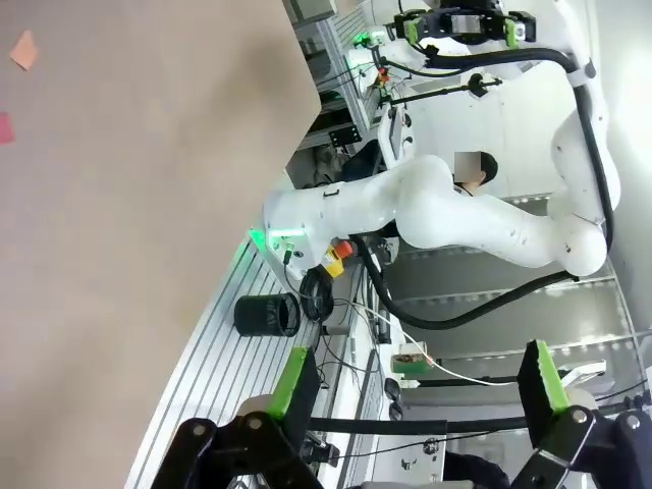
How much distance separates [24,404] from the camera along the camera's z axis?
0.677 ft
